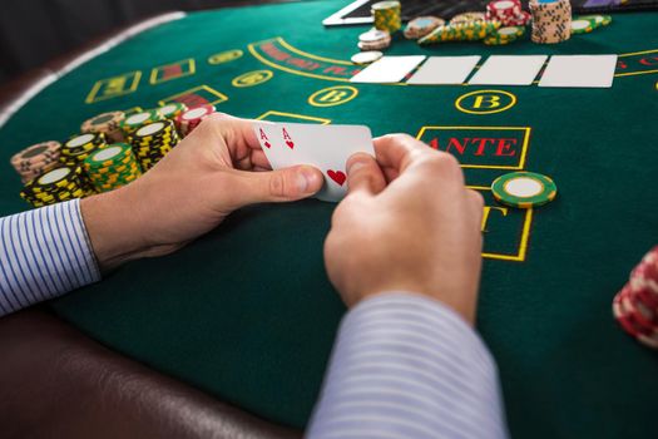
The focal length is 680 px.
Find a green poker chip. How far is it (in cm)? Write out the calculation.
Location: (524, 190)
Edges: (491, 188), (557, 190)
Apparent size = √((557 − 491)² + (190 − 188)²) = 66 px
Real size ≈ 4.0 cm
Distance from the camera = focal length × real size ÷ apparent size = 680 × 4.0 ÷ 66 = 41.2 cm
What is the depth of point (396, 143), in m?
0.386
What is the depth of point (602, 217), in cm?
38.8
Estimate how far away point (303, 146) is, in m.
0.423
